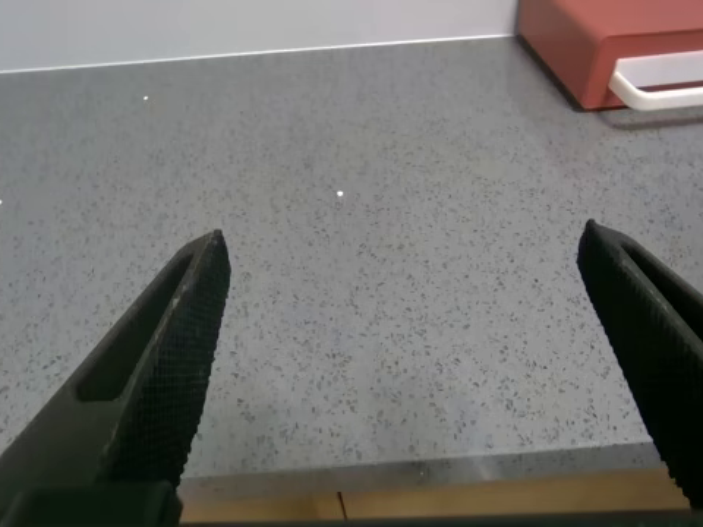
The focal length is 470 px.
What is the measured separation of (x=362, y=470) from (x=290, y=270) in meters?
0.158

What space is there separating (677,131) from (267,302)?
42.9 cm

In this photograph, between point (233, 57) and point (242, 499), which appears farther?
point (233, 57)

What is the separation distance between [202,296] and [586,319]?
0.280 metres

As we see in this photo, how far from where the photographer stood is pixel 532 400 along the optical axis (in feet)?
0.893

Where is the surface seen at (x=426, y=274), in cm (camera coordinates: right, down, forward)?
(5.6, 0.8, 34.6)

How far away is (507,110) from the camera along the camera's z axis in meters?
0.502

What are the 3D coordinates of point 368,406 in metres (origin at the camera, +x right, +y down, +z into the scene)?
(0.010, 0.084, 0.278)

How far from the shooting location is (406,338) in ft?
1.014

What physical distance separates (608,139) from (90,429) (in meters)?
0.500

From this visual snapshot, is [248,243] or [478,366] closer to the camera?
[478,366]

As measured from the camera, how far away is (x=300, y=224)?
395 mm

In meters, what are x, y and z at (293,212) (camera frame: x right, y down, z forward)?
(-0.049, -0.043, 0.407)

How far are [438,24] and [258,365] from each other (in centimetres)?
53.5

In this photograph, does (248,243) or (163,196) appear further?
(163,196)

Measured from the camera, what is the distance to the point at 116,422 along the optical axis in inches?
2.77

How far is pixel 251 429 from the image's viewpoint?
273 millimetres

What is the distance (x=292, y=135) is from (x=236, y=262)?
0.606 feet

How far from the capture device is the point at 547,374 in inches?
11.17

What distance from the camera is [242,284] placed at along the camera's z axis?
35.3cm

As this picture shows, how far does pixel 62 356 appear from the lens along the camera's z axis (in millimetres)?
319

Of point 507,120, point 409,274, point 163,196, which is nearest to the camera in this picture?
point 409,274

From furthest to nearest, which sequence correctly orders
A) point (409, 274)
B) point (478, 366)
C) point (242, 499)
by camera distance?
point (409, 274), point (478, 366), point (242, 499)
